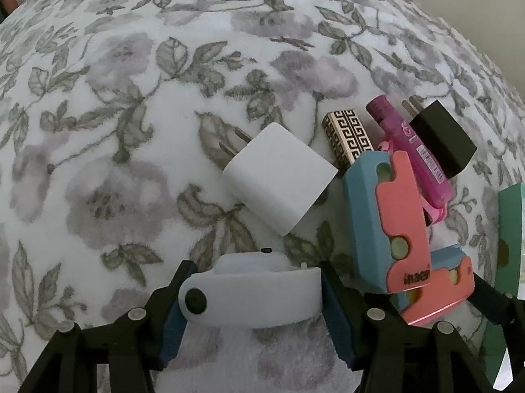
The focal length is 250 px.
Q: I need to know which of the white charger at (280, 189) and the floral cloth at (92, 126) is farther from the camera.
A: The floral cloth.
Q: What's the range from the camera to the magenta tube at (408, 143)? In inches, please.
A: 5.1 inches.
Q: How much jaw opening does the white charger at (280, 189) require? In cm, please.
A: 4.3 centimetres.
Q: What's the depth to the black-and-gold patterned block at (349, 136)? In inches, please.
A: 5.4 inches.
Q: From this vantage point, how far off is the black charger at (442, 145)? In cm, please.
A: 13.2 centimetres.
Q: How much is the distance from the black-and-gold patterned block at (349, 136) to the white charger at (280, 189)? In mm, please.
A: 61 millimetres.
